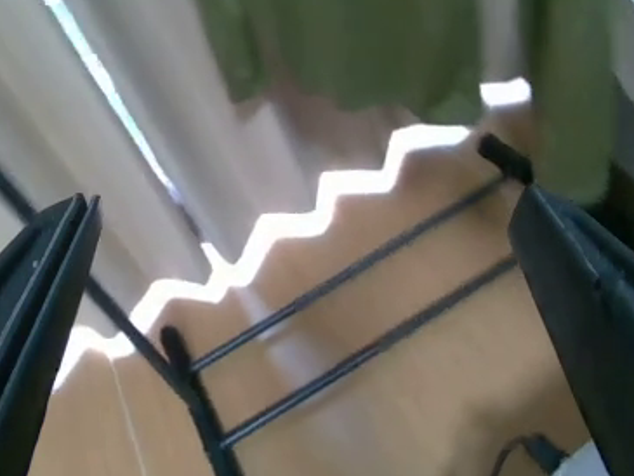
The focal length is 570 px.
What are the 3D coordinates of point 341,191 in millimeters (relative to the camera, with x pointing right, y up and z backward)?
(48, 96, -1184)

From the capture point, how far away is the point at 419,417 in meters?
0.876

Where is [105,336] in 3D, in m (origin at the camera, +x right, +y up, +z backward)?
(-0.414, -0.191, -1.076)

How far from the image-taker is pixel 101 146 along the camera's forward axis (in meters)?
0.841

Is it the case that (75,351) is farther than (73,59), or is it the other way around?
(75,351)

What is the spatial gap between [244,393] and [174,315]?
0.236m

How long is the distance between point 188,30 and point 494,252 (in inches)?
24.65

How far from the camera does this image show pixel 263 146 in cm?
101.5

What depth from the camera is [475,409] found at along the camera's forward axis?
86.4 centimetres

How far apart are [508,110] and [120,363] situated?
943mm

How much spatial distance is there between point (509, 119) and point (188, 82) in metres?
0.692

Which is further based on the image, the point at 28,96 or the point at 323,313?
the point at 323,313

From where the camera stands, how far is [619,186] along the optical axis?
0.914 meters

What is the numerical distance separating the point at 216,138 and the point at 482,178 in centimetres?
51.9

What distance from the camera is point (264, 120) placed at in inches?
38.65

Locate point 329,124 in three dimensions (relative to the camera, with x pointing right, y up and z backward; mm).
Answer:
(21, 212, -1060)

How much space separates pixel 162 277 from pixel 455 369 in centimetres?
55.6

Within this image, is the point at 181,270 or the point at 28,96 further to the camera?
the point at 181,270

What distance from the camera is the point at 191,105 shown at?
88.5 centimetres

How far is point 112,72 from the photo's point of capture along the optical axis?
30.85 inches

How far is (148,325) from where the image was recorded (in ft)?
3.609
